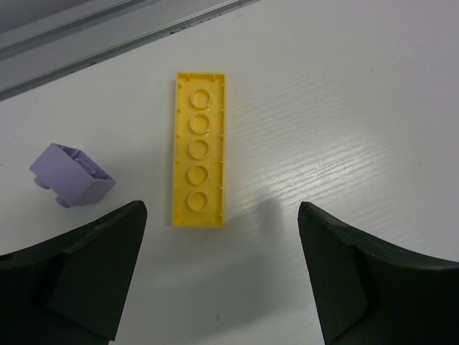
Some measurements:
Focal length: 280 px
If the purple lego at pixel [64, 169] rolls and bumps the long yellow lego at pixel [198, 206], does the long yellow lego at pixel [198, 206] get pushed left or right as the camera sees it?
right
When adding a border on one side to centre the purple lego at pixel [64, 169], which side gets the border, left or right?
left
